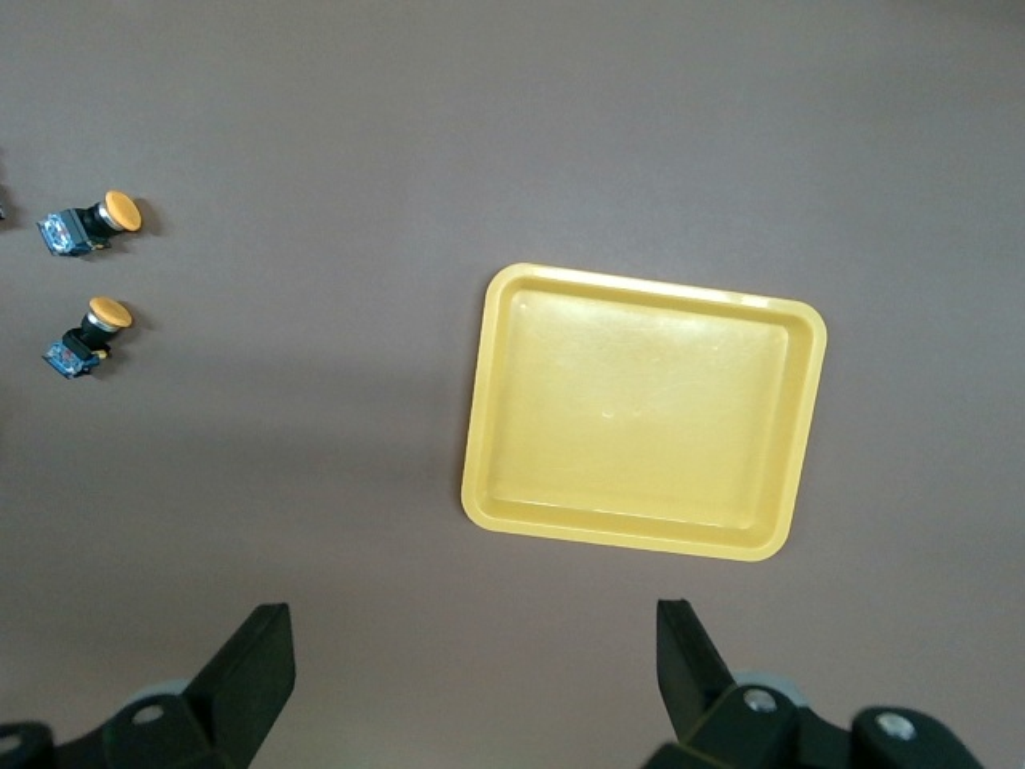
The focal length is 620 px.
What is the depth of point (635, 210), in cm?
60.3
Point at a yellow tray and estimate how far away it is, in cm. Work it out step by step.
Position in the image: (643, 412)
Opposite edges: (475, 392), (806, 436)
Size in pixels = sqrt((806 - 475)^2 + (436 - 392)^2) = 334 px
Actual size: about 33.3 cm
Depth = focal length * actual size / size in pixels = 620 * 33.3 / 334 = 61.8 cm
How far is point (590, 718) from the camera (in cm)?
67.3
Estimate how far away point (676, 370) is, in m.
0.625
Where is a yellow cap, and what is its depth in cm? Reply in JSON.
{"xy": [122, 209], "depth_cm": 57.0}
